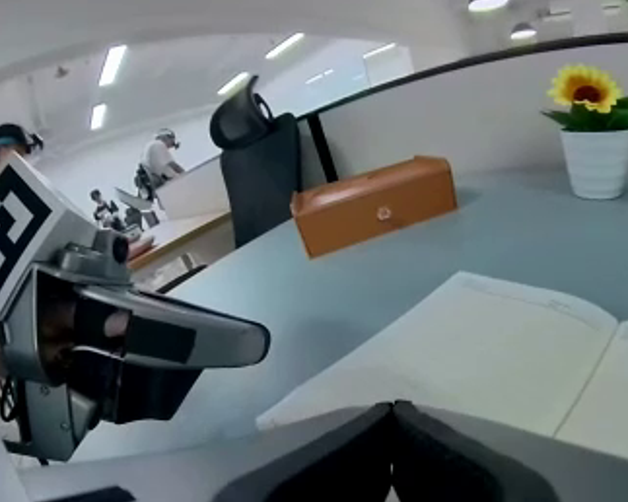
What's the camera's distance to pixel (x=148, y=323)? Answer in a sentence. The distance between the camera and pixel (x=148, y=323) comes out to 0.15 m.
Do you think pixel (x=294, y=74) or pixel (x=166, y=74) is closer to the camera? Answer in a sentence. Comparing pixel (x=294, y=74) with pixel (x=166, y=74), the nearer to the camera is pixel (x=166, y=74).
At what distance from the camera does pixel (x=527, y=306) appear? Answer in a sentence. The distance from the camera to pixel (x=527, y=306) is 0.18 m.
